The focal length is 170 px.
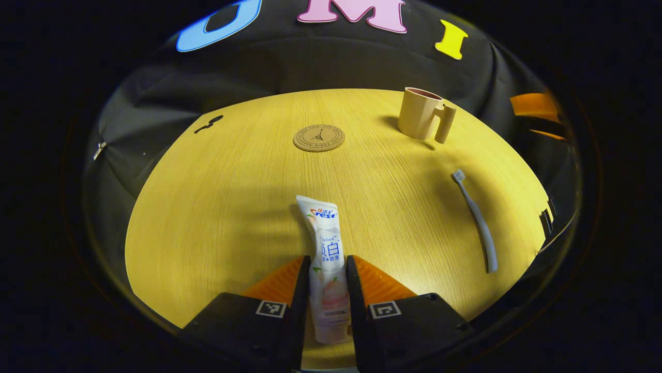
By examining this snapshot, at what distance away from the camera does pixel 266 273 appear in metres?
0.132

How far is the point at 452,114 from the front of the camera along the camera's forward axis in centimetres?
18.0

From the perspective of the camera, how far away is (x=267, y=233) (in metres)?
0.160

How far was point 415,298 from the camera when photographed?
0.064m

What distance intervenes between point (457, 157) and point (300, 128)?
306mm

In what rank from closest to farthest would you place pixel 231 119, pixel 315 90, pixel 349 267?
pixel 349 267 → pixel 231 119 → pixel 315 90

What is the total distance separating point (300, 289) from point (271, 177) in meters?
0.166

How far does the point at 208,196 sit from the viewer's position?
191 mm

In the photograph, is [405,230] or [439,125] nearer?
[405,230]

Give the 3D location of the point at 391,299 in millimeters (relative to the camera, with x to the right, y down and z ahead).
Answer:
(35, 73, 73)

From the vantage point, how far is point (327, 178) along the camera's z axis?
209 millimetres

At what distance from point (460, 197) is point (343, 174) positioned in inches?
6.81

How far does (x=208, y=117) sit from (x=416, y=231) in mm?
649

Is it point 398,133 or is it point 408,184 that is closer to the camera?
point 408,184

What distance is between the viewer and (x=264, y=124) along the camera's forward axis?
1.026 feet

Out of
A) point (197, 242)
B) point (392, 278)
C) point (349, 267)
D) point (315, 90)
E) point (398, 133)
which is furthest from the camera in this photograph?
point (315, 90)

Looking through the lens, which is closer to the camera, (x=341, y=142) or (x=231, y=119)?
(x=341, y=142)

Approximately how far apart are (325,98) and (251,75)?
267mm

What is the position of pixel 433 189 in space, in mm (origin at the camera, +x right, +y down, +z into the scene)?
(137, -2, 194)

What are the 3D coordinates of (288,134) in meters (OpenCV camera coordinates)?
(-0.079, -0.116, 0.280)

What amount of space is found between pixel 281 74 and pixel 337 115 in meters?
0.291

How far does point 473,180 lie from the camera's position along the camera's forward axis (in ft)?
0.662

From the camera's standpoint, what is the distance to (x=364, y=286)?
9.1 centimetres
